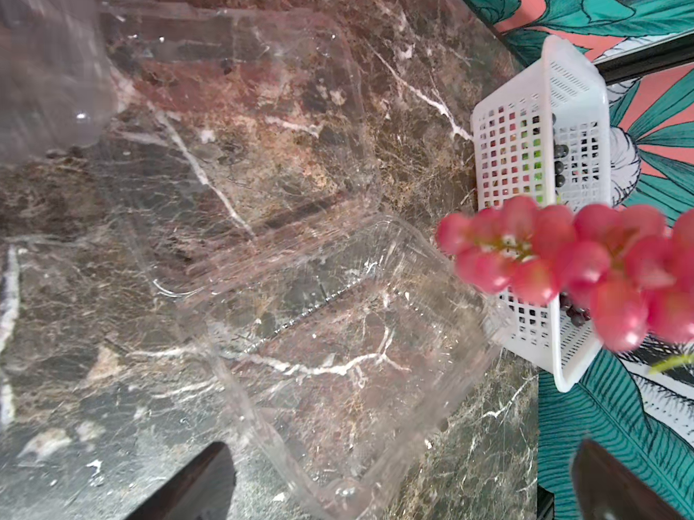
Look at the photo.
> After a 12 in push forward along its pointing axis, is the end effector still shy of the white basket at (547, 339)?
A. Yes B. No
B
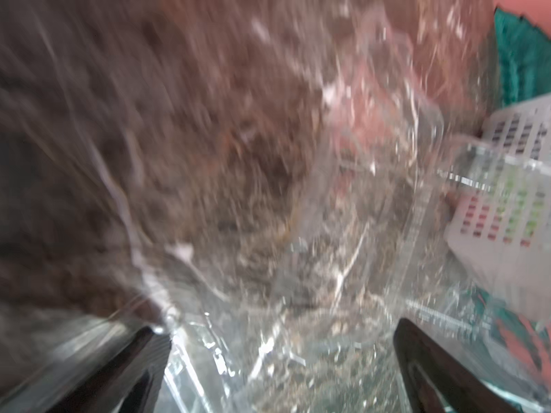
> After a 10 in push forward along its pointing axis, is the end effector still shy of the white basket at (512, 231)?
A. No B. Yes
A
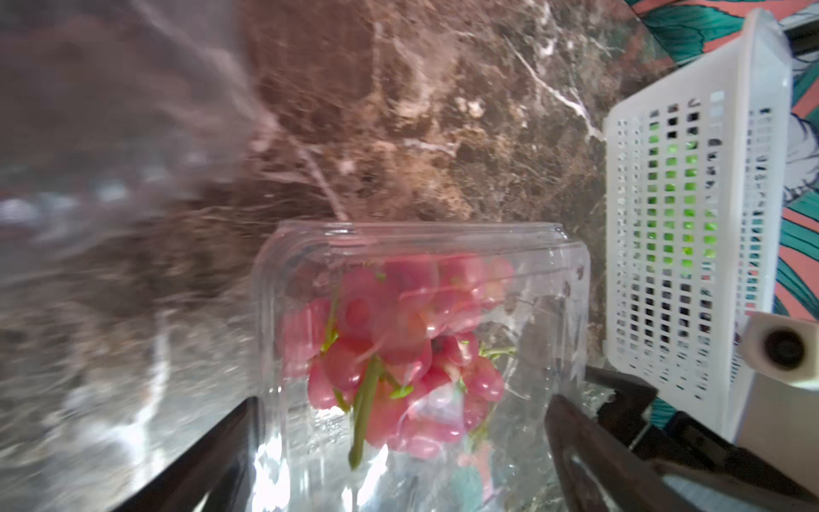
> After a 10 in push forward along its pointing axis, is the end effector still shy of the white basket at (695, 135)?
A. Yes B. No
B
